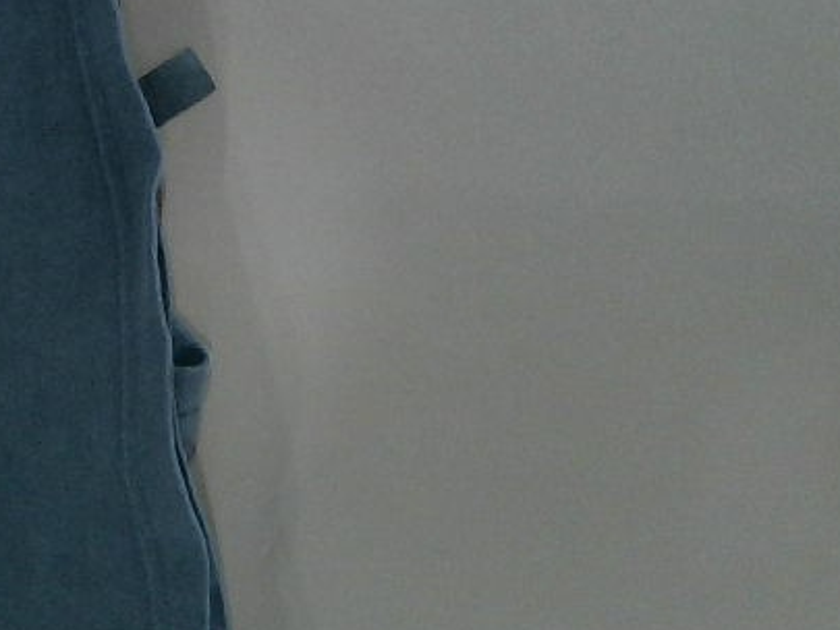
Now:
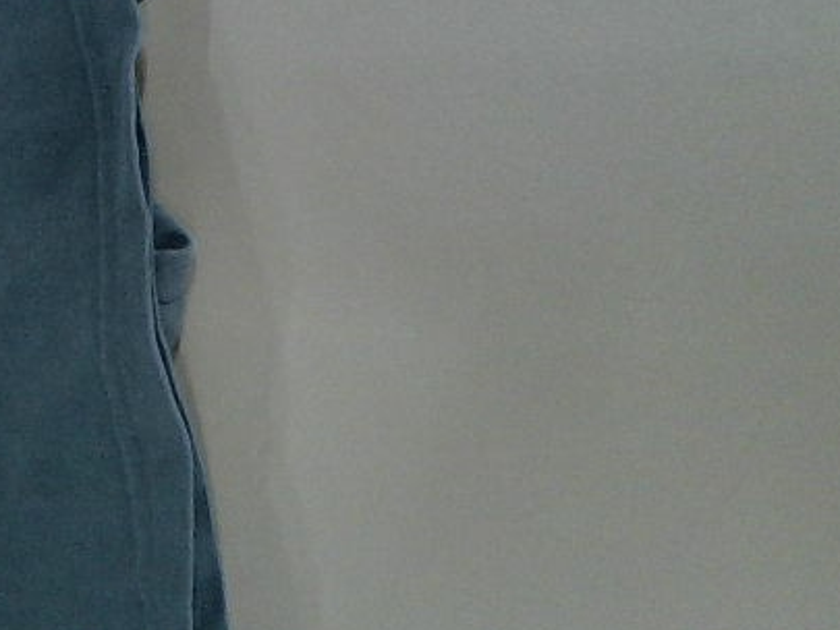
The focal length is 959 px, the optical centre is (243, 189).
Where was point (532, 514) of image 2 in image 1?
[520, 617]
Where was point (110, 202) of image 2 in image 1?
[133, 318]
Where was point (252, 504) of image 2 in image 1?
[262, 599]
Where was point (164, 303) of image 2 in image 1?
[183, 416]
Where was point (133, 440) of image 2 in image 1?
[153, 541]
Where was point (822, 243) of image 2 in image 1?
[788, 379]
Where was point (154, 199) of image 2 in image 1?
[173, 315]
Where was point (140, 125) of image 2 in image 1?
[160, 248]
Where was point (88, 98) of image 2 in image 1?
[111, 219]
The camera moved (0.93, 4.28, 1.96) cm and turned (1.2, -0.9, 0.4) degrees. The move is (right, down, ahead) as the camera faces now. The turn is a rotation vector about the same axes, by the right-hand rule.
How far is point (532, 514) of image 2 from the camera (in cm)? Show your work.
Match in image 1: (520, 617)
Lens distortion: small
Corrected for the turn = (520, 617) rotated by (-1.2, 0.9, -0.4) degrees = (542, 641)
Disparity in y = 641 - 514 = 127 px
Pixels from centre = 641 - 189 = 452 px
Depth = (focal length · move down - pixels from centre · move ahead) / disparity = (959 · 4.28 - 452 · 1.96) / 127 = (4104.52 - 885.92) / 127 = 3218.6 / 127 = 25.3 cm
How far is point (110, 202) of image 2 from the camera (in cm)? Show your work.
Match in image 1: (133, 318)
Lens distortion: small
Corrected for the turn = (133, 318) rotated by (-1.2, 0.9, -0.4) degrees = (149, 339)
Disparity in y = 339 - 202 = 137 px
Pixels from centre = 339 - 189 = 150 px
Depth = (focal length · move down - pixels from centre · move ahead) / disparity = (959 · 4.28 - 150 · 1.96) / 137 = (4104.52 - 294) / 137 = 3810.52 / 137 = 27.8 cm
